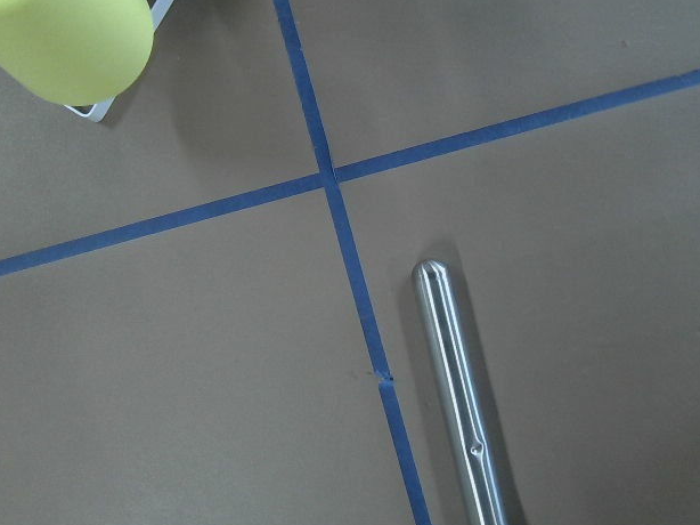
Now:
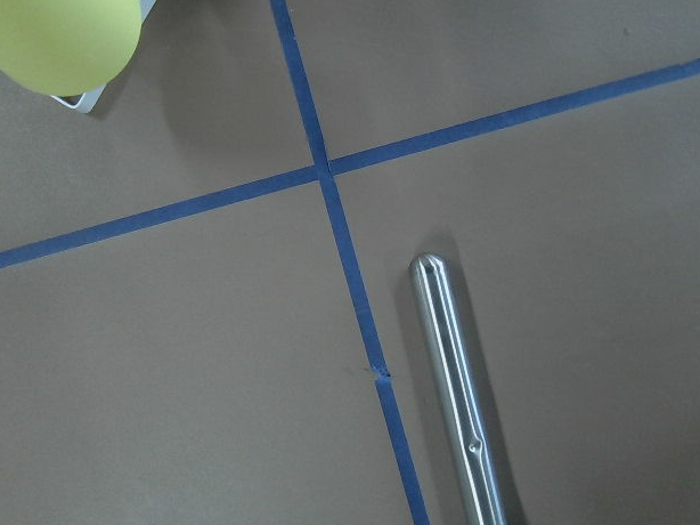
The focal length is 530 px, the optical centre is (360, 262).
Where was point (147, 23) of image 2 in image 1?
[158, 33]
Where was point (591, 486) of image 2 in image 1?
[590, 489]
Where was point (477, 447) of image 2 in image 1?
[478, 450]
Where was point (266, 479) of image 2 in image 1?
[270, 481]
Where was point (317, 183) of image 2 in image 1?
[322, 190]
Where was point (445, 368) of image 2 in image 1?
[447, 372]
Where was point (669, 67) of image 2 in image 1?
[667, 79]
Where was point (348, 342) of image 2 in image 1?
[352, 347]
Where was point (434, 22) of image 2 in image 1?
[437, 34]
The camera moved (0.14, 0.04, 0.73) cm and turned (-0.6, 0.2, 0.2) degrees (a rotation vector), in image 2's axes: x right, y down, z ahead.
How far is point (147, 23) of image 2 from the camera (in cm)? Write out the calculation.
Same point in image 1: (158, 33)
Lens distortion: small
Without the rotation = (158, 33) rotated by (0.6, -0.2, -0.2) degrees = (154, 27)
Shift in x = 154 - 147 = 7 px, too small to triangulate
Depth by eye ≈ 33.4 cm
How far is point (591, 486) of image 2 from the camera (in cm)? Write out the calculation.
Same point in image 1: (590, 489)
Lens distortion: small
Without the rotation = (590, 489) rotated by (0.6, -0.2, -0.2) degrees = (588, 481)
Shift in y = 481 - 486 = -5 px, too small to triangulate
Depth by eye ≈ 34.3 cm
